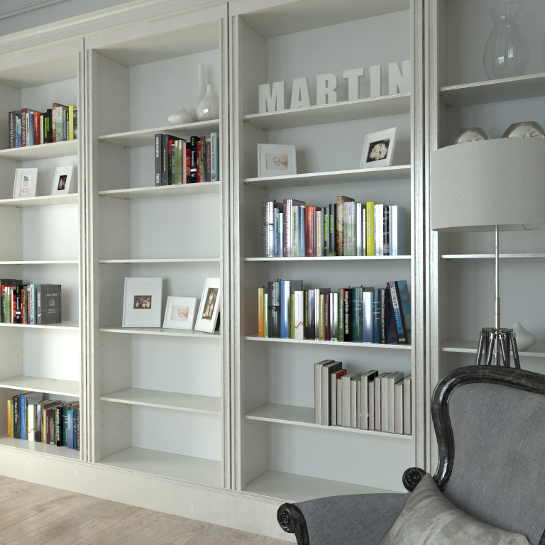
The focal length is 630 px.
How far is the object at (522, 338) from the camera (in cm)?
265.9
